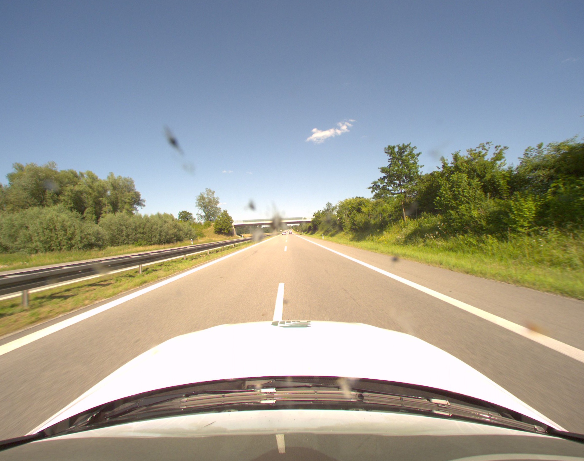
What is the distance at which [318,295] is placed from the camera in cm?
563

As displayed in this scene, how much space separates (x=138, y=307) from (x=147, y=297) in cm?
85

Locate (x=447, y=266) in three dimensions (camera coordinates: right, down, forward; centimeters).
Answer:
(623, 141, 975)

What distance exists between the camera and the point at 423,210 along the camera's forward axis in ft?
84.4

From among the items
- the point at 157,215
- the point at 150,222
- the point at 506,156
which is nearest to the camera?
the point at 506,156

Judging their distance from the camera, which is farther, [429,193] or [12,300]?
[429,193]

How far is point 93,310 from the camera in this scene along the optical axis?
186 inches

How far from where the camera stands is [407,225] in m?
24.1

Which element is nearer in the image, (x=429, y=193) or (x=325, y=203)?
(x=429, y=193)

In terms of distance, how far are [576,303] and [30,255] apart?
5547 cm

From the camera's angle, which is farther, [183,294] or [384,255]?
[384,255]

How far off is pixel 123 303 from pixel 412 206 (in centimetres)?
2874

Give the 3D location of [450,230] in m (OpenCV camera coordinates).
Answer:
(10.41, -0.01, 15.98)

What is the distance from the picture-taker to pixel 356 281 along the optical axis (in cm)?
715

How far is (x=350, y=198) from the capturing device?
49.8 m

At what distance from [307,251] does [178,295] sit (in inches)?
499

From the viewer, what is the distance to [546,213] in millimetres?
11191

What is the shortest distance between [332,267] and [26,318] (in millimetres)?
8570

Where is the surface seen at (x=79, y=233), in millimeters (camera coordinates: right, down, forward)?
(-34432, 520, 38387)

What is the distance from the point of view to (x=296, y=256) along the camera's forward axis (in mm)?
14148

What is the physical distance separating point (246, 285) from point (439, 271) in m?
6.74

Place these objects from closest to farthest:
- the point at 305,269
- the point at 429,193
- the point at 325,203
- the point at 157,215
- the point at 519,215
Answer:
the point at 305,269 → the point at 519,215 → the point at 429,193 → the point at 157,215 → the point at 325,203

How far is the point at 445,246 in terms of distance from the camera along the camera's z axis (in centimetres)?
1544
